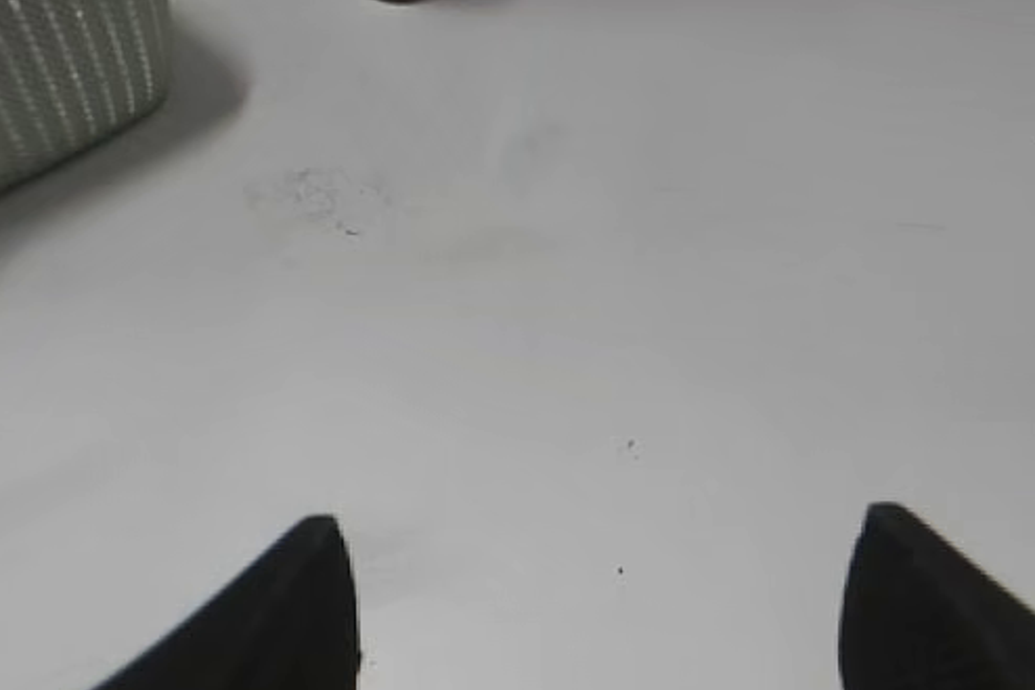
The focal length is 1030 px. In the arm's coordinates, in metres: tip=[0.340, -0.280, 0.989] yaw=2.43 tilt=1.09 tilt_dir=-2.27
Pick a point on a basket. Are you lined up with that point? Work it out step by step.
Basket: pixel (55, 5)
Where the gripper would land if it went straight down: below the picture
Error right in the picture ≈ -0.220 m
Error up in the picture ≈ 0.330 m
Picture right, in the arm's axes = (cos(yaw), sin(yaw)) = (cos(2.43), sin(2.43)) = (-0.757, 0.653)
Picture up, in the arm's axes = (-sin(yaw), cos(yaw)) = (-0.653, -0.757)
Move = error right · picture right + error up · picture up = -0.220 · (-0.757, 0.653) + 0.330 · (-0.653, -0.757) = (-0.049, -0.393) m
Target = tip + move = (0.340, -0.280) + (-0.049, -0.393) = (0.291, -0.673) m
Distance to move = √((-0.049)² + (-0.393)²) = 0.396 m
Lined up (within 0.02 m)? 0.396 ≥ 0.02, so no
